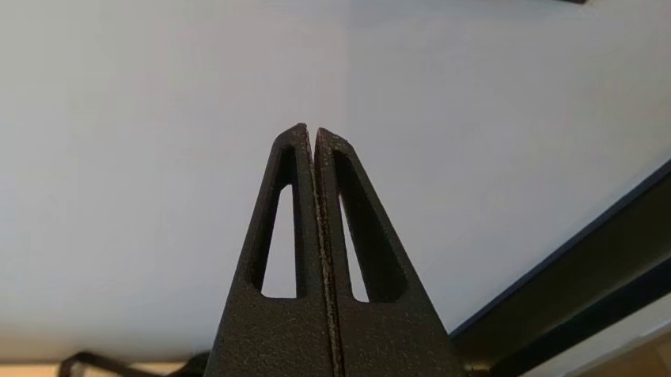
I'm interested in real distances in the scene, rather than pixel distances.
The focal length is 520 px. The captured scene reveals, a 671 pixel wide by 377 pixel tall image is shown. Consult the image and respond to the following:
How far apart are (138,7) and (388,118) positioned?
0.710 ft

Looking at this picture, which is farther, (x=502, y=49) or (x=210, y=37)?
(x=502, y=49)

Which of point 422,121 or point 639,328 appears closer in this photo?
point 422,121

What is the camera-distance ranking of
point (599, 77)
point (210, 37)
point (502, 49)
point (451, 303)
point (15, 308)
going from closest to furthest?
point (210, 37) < point (502, 49) < point (599, 77) < point (15, 308) < point (451, 303)

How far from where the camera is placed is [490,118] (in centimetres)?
45.3

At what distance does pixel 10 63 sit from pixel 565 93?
1.394ft

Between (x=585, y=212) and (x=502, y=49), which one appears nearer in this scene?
(x=502, y=49)

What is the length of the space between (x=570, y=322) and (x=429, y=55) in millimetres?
800

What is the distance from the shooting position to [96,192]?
1.483 ft

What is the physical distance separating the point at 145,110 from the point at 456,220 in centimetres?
36.2

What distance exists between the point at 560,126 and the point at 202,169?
318 mm

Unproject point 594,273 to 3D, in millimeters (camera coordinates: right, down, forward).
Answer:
(370, 121, 797)

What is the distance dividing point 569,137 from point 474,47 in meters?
0.165

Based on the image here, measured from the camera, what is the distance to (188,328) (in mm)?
733

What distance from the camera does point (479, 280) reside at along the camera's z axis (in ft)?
2.442

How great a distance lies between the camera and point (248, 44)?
1.133 ft

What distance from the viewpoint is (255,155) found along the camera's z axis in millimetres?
445

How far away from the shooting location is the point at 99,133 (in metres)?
0.392

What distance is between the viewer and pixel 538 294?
837mm

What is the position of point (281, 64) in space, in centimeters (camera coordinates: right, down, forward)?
(-3.9, -9.0, 36.5)

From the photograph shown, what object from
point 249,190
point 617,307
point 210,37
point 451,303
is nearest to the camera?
point 210,37

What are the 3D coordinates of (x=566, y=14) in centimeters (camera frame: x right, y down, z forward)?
(16.0, -12.2, 37.2)

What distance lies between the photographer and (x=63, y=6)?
29.6 centimetres
